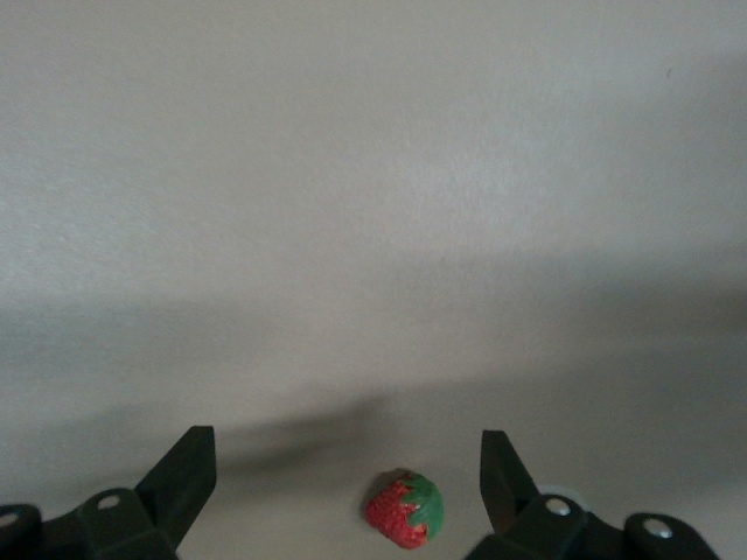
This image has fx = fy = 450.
The straight-line distance between the gripper tips and the strawberry at column 405, row 512 is 0.06 metres.
